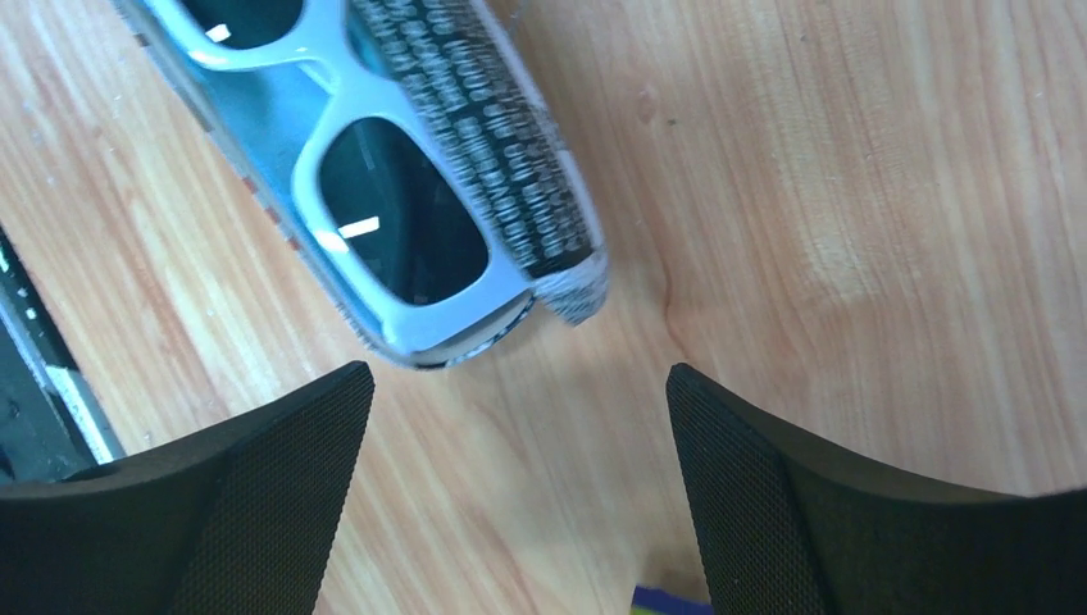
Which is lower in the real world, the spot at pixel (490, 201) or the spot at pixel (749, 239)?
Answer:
spot at pixel (749, 239)
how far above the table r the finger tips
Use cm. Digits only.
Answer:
2.6
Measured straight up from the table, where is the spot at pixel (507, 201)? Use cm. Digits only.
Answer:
7.0
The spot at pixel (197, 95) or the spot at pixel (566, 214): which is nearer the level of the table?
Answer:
spot at pixel (197, 95)
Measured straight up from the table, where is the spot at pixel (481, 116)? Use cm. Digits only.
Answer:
7.0
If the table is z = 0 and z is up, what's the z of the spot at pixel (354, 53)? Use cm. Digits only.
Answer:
3.4
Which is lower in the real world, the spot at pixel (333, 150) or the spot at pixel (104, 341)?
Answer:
spot at pixel (104, 341)
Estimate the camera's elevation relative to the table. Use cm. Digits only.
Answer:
15.6
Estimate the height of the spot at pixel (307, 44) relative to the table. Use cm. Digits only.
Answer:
3.8
